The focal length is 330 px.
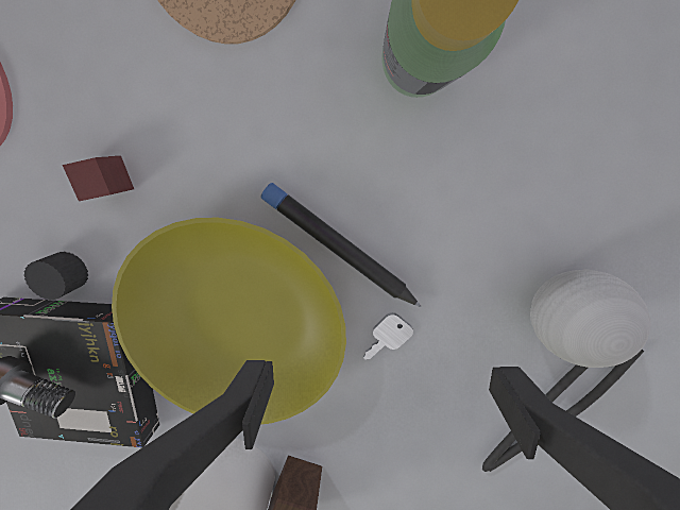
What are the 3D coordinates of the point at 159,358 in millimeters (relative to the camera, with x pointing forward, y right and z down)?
(245, -133, 76)

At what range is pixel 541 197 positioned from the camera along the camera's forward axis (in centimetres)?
20.4

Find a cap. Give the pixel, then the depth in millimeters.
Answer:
(55, 275), 226 millimeters

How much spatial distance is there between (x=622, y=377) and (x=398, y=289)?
0.593ft

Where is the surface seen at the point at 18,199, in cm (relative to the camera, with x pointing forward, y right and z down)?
(23.1, -22.3, -3.9)

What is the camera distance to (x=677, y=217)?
20.2 cm

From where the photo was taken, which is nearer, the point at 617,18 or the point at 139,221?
the point at 617,18

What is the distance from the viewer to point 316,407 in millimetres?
273

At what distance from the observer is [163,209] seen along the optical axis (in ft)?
0.74

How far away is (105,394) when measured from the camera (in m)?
0.25

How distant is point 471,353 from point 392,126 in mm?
169

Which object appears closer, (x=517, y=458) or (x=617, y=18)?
(x=617, y=18)

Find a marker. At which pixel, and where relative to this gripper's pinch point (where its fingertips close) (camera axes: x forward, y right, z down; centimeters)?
(337, 243), offset (9.9, -1.5, -4.8)

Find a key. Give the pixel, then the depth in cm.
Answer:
(389,334), 24.1 cm

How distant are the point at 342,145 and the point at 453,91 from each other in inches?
2.71

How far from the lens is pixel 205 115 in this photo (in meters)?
0.20

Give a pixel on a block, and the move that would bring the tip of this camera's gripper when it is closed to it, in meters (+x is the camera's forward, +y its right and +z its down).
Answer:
(98, 176), offset (0.086, -0.157, -0.087)

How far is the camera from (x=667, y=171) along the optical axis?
0.638 ft

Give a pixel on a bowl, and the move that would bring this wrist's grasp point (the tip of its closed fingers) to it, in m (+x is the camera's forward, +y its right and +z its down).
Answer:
(227, 315), offset (0.133, -0.096, 0.004)

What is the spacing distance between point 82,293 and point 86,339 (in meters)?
0.04

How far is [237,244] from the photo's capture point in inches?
8.62

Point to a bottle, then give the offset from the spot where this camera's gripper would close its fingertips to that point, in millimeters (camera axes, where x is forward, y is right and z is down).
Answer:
(439, 40), offset (-7, 18, -108)

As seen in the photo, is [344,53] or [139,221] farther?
[139,221]
